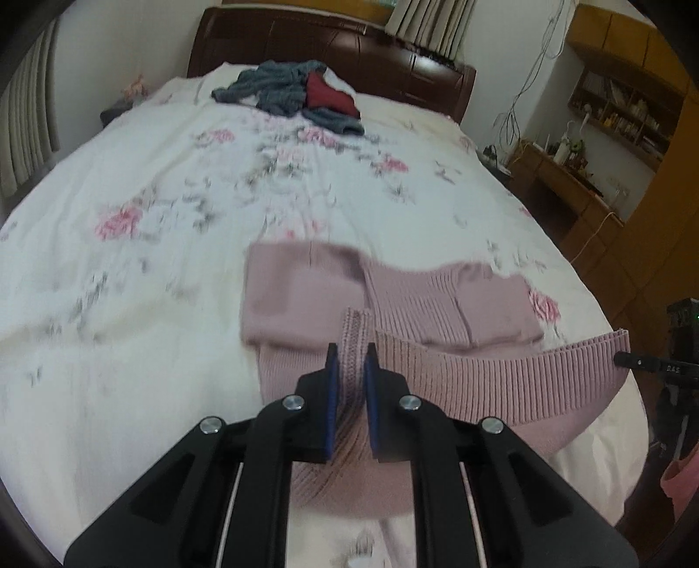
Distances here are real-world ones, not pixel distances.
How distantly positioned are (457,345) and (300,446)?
1.113 feet

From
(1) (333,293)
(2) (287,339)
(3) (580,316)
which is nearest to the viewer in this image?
(2) (287,339)

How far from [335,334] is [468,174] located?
2.934ft

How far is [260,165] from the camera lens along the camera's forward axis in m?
0.543

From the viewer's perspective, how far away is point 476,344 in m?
0.363

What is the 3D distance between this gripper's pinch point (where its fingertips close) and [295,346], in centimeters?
17.5

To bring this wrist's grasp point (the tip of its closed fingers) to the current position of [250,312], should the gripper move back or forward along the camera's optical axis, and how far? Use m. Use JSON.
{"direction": "forward", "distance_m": 0.167}

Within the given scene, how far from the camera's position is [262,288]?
0.321 meters

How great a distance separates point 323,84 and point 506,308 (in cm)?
114.0

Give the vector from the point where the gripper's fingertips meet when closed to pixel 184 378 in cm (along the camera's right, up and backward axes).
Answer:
(-16.8, -5.6, -9.1)

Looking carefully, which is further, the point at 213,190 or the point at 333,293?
the point at 213,190

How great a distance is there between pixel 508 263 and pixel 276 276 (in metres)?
0.505

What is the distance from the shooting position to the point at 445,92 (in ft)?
4.368

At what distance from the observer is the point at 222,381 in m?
0.237

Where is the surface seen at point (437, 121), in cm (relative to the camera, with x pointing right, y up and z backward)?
(49.0, 94.8, -126.4)

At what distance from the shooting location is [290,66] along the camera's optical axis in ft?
2.917

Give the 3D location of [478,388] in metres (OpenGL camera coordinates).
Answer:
(0.076, -0.060, -0.141)

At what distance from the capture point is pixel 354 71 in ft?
3.913

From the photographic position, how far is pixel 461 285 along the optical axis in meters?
0.449

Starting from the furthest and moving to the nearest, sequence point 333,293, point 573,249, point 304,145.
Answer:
point 573,249 → point 304,145 → point 333,293

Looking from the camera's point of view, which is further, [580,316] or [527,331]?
[580,316]

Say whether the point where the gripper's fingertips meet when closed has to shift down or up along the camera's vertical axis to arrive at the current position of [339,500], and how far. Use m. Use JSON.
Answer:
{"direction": "down", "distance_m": 0.068}

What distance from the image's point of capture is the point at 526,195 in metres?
1.736

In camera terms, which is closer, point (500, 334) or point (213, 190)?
point (500, 334)

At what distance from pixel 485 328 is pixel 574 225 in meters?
1.690

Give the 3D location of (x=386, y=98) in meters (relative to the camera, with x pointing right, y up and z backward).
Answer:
(0.213, 1.158, -1.332)

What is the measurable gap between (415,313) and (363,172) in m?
0.440
